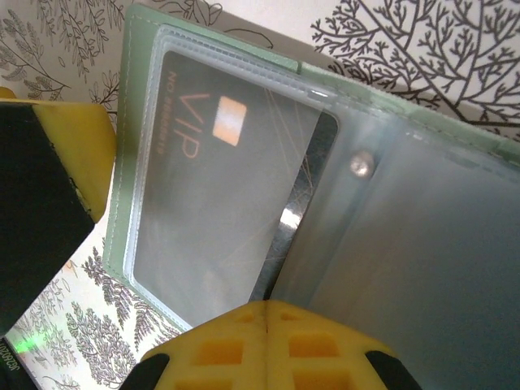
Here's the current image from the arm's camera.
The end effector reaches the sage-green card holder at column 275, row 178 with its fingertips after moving 0 centimetres to the right, 4 centimetres up and 1 centimetre forward.
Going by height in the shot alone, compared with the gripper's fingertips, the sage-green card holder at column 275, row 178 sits higher.
